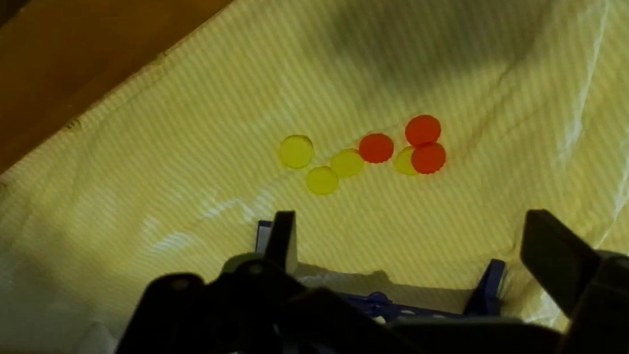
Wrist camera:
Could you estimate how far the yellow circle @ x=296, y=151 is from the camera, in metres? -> About 0.394 m
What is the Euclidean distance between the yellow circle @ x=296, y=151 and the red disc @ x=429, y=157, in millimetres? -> About 123 mm
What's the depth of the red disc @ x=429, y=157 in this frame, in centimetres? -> About 38.8 cm
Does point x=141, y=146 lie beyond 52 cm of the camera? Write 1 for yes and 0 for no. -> 0
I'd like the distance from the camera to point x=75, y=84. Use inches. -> About 11.1 in
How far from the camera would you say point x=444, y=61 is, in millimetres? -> About 339 mm
